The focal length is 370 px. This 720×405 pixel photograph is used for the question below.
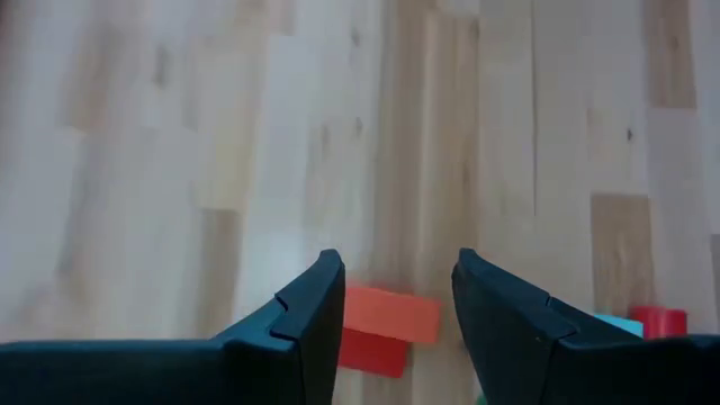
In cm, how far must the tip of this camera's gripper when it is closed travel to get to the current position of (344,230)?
16.5

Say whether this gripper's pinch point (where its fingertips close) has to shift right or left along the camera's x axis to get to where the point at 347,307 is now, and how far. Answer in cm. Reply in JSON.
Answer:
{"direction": "left", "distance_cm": 2.2}

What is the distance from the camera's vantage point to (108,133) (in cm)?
28.3

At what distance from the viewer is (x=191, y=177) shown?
0.278m

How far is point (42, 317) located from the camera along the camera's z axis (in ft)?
0.856

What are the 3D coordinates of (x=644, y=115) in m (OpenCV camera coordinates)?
(0.224, -0.072, 0.288)

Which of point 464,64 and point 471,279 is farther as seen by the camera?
point 464,64

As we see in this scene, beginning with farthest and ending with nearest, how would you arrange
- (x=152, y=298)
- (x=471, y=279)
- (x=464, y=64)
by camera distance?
1. (x=464, y=64)
2. (x=152, y=298)
3. (x=471, y=279)

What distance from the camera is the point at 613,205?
276 mm

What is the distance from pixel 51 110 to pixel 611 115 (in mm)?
446

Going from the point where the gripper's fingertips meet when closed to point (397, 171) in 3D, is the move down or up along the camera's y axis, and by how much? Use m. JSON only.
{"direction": "up", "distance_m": 0.045}

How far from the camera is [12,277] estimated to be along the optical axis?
0.870 ft

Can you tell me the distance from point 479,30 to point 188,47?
24.0cm

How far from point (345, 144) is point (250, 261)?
11.4cm

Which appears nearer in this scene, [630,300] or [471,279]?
[471,279]

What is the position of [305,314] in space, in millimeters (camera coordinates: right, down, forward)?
(-11, 20, 67)

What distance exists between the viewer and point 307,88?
29.1 centimetres

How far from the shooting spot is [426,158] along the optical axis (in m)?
0.282

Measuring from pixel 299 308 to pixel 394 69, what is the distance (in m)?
0.262

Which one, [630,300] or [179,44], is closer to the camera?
[630,300]

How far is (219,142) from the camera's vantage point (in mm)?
283

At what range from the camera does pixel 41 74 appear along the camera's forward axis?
29.1 centimetres

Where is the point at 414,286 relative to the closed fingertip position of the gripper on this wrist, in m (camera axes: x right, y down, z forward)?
(0.027, 0.039, 0.156)

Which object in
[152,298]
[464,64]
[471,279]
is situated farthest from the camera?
[464,64]

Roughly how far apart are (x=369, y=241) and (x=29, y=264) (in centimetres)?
25.2

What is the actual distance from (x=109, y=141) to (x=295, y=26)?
17.3 centimetres

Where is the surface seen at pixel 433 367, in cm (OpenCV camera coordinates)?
(5.0, 11.4, 25.6)
